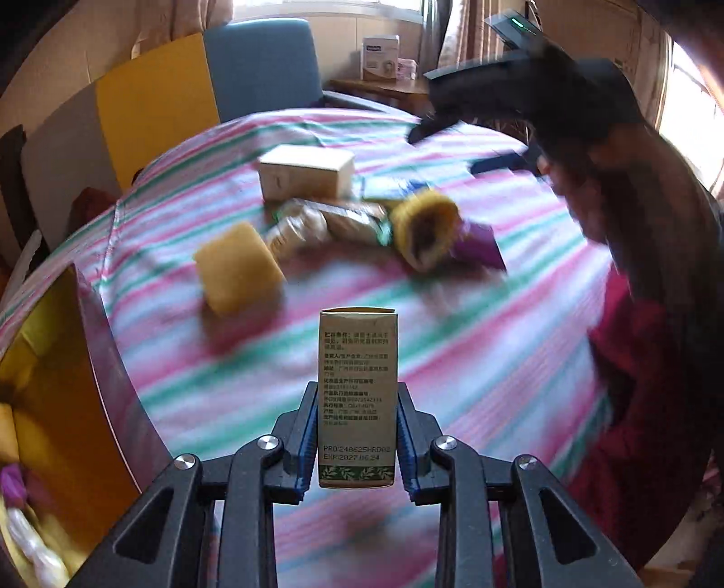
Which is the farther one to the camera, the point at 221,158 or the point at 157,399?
the point at 221,158

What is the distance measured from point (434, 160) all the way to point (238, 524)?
463 mm

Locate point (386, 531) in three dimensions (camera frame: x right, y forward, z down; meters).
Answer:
(0.016, 0.114, 0.114)

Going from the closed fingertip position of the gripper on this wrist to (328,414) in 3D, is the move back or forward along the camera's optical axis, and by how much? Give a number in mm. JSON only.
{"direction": "back", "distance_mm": 34}

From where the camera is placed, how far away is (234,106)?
0.637m

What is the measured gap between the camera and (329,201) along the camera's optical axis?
25.6cm

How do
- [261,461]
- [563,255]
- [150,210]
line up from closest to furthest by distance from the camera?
[261,461] → [563,255] → [150,210]

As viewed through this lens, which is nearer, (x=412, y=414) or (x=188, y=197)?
(x=412, y=414)

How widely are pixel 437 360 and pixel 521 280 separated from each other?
5.00 inches

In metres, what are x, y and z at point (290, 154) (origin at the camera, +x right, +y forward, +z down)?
(-0.073, 0.266, -0.178)

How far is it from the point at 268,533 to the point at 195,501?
0.073ft

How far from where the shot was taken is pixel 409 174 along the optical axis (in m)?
0.340

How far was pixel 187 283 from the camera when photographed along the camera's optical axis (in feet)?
0.705

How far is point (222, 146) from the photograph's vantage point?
1.104ft

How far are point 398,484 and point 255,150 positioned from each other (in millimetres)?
440

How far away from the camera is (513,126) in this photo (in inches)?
49.95

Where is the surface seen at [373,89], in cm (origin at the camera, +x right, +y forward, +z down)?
(6.6, 78.4, -84.2)

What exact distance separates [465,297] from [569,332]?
0.105 metres

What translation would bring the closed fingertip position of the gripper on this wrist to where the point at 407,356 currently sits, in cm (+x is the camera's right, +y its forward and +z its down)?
(3.4, 5.0, -0.7)

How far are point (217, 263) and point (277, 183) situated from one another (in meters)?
0.142

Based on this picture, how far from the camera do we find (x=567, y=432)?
141mm

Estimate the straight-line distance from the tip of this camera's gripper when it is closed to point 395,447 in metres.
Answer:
0.043

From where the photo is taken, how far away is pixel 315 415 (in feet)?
0.313

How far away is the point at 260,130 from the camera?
13.73 inches

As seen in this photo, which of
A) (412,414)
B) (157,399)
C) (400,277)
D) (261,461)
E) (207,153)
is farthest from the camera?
(207,153)

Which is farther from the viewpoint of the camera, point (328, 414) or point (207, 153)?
point (207, 153)

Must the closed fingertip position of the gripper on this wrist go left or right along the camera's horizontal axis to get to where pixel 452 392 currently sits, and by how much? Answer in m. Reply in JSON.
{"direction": "right", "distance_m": 0.061}
